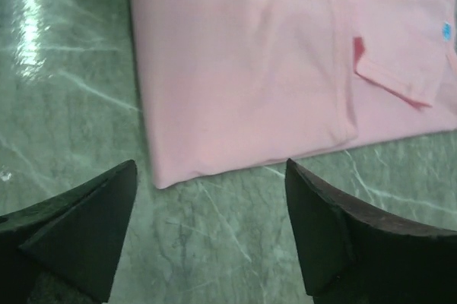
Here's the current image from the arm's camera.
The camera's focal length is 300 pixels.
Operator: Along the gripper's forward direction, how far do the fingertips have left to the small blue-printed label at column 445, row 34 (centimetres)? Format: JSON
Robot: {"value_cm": 23.6}
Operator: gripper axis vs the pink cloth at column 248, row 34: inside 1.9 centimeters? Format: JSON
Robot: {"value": false}
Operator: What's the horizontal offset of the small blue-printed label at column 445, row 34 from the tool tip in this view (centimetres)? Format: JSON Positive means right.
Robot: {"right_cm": 27.4}
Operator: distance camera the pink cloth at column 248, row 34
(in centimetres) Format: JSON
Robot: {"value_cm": 26.6}
